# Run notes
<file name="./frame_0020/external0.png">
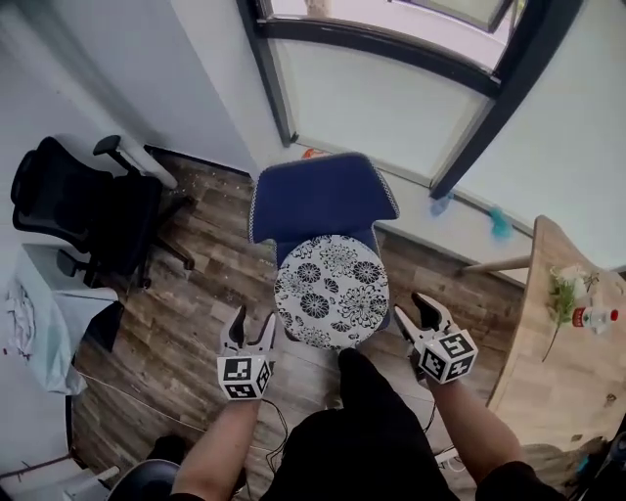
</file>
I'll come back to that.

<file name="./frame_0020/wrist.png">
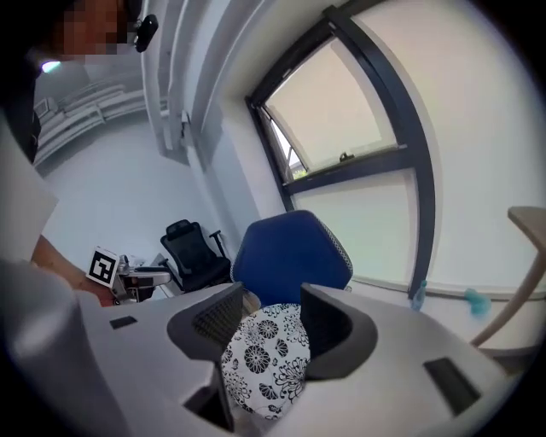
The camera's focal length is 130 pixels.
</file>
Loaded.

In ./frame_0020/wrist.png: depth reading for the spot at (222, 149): 96 cm.
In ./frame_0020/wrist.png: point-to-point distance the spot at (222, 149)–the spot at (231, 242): 94 cm.
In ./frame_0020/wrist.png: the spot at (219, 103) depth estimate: 73 cm.
